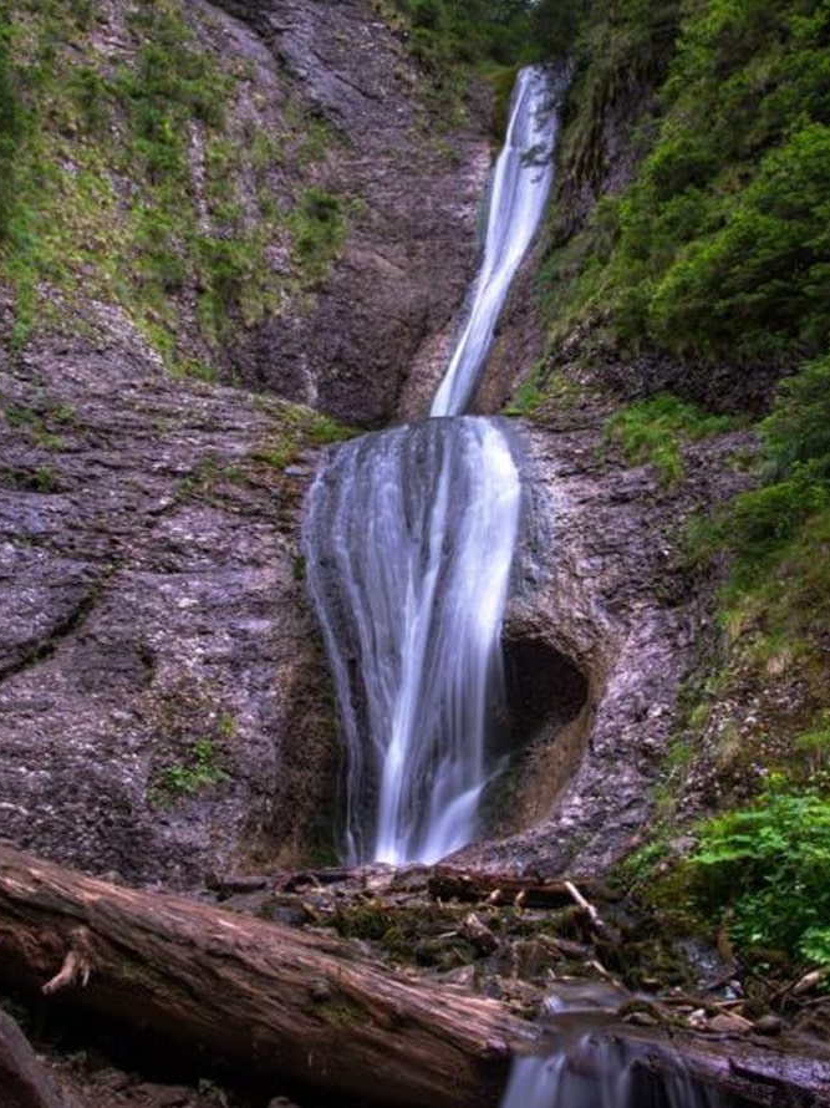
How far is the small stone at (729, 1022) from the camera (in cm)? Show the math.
Edges: (707, 1022), (752, 1024)
Real span ≈ 22.1 cm
Apparent span = √((752 - 707)² + (1024 - 1022)²) = 45 px
Focal length ≈ 1070 px
Distance = focal length × real span / apparent span = 1070 × 22.1 / 45 = 525.5 cm
